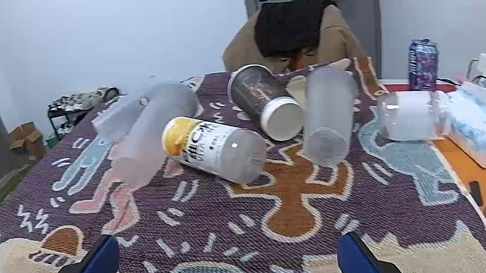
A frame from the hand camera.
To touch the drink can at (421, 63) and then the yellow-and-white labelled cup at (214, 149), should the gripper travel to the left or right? left
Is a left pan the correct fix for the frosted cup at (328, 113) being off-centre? no
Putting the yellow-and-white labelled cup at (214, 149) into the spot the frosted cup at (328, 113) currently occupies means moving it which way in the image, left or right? right
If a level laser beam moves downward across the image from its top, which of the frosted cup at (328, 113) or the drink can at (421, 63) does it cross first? the drink can
